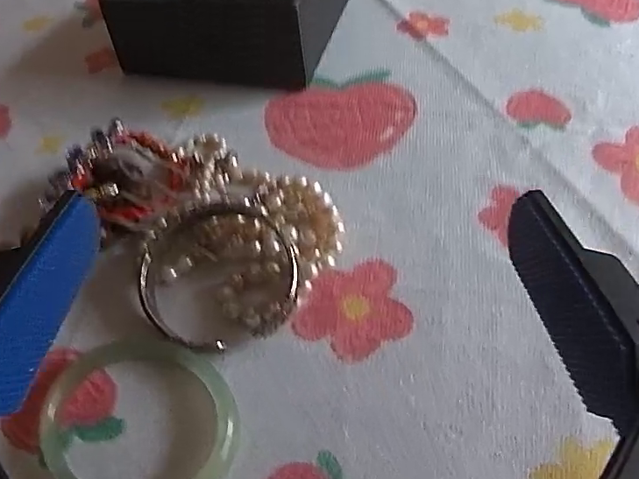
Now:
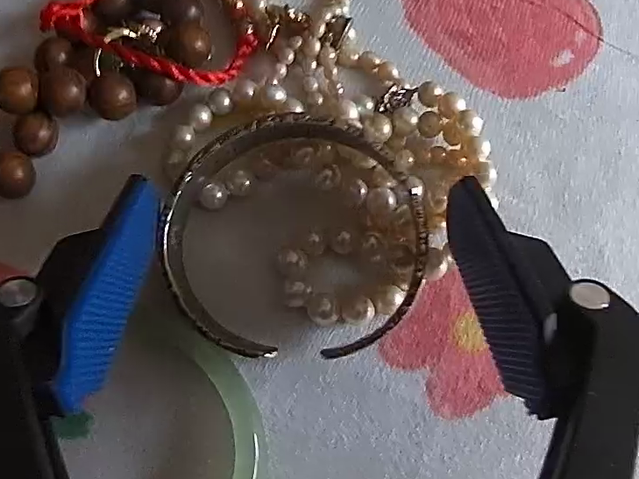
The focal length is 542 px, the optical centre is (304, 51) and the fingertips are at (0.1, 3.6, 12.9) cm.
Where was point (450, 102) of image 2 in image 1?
[299, 184]
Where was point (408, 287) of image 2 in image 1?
[295, 289]
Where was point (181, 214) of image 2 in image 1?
[152, 288]
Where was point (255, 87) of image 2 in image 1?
[179, 208]
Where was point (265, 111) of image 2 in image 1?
[185, 213]
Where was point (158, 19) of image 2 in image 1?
[114, 185]
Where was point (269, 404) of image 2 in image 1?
[233, 380]
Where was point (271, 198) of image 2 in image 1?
[205, 266]
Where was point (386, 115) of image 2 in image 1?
[260, 203]
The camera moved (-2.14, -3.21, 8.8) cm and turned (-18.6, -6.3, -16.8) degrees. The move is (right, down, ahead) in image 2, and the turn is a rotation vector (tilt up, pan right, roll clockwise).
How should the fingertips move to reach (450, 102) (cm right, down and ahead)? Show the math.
Same point in image 1: (299, 184)
Lens distortion: small
Without the rotation = (299, 184) rotated by (18.6, 6.3, 16.8) degrees = (346, 10)
Disparity in x = 346 - 450 = -104 px
Pixels from centre = 346 - 304 = 42 px
Depth = (focal length * move right - pixels from centre * move ahead) / disparity = (542 * (-2.14) - 42 * 8.8) / (-104) = (-1159.88 - 369.6) / (-104) = -1529.48 / (-104) = 14.7 cm
Right of the camera = (x - centre x) * depth / focal length = (450 - 304) * 14.7 / 542 = 4.0 cm
Down from the camera = (y - centre y) * depth / focal length = (102 - 51) * 14.7 / 542 = 1.4 cm
Offset = (right, down, depth) - fingertips = (4.0, 1.4, 14.7) - (0.1, 3.6, 12.9) = (3.9, -2.2, 1.8) cm
Would the fingertips close on that exact spot? no
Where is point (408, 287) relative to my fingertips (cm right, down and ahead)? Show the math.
Same point in image 1: (295, 289)
Lens distortion: significant, but it mostly cancels in the depth
Without the rotation = (295, 289) rotated by (18.6, 6.3, 16.8) degrees = (314, 98)
Disparity in y = 98 - 287 = -189 px
Pixels from centre = 98 - 51 = 47 px
Depth = (focal length * move down - pixels from centre * move ahead) / disparity = (542 * (-3.21) - 47 * 8.8) / (-189) = (-1739.82 - 413.6) / (-189) = -2153.42 / (-189) = 11.4 cm
Right of the camera ≈ 2.4 cm
Down from the camera ≈ 5.4 cm
Offset = (right, down, depth) - fingertips = (2.4, 5.4, 11.4) - (0.1, 3.6, 12.9) = (2.3, 1.8, -1.5) cm
Would the fingertips close on that exact spot? maybe
